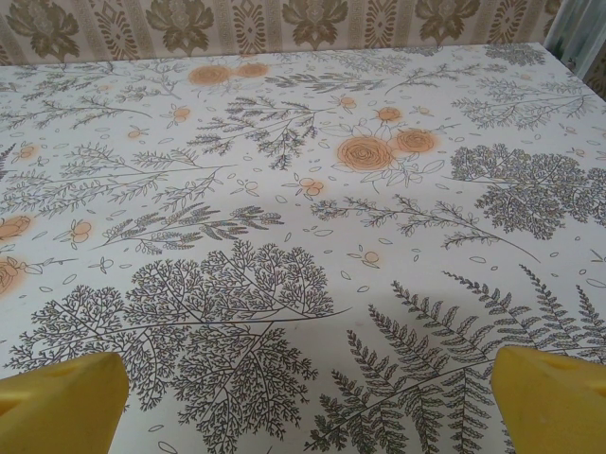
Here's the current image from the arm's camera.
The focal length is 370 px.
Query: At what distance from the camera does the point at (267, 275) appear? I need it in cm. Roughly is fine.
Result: about 20 centimeters
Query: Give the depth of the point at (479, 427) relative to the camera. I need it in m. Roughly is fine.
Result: about 0.15 meters
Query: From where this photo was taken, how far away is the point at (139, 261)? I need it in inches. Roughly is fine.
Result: about 8 inches
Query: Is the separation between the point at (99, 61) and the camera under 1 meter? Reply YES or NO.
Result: YES
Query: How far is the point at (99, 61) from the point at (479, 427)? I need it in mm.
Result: about 481 millimeters
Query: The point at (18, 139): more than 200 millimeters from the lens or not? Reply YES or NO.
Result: YES
